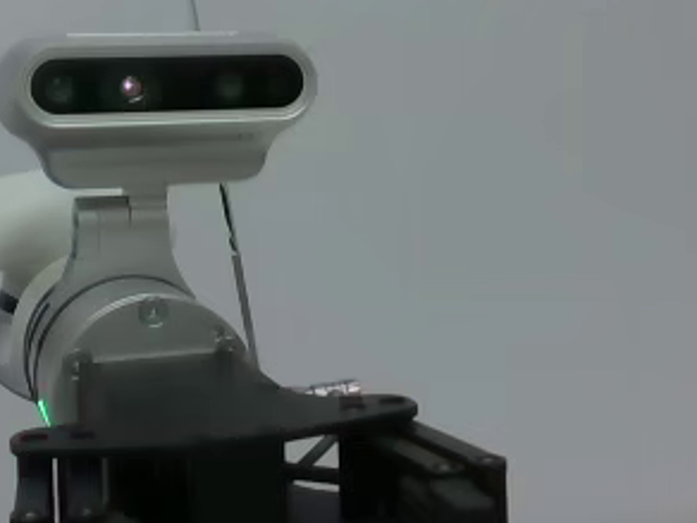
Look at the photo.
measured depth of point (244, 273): 842 millimetres
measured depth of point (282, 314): 847 millimetres
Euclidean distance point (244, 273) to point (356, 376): 90 millimetres
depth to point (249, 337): 844 millimetres
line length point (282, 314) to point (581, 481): 205 millimetres
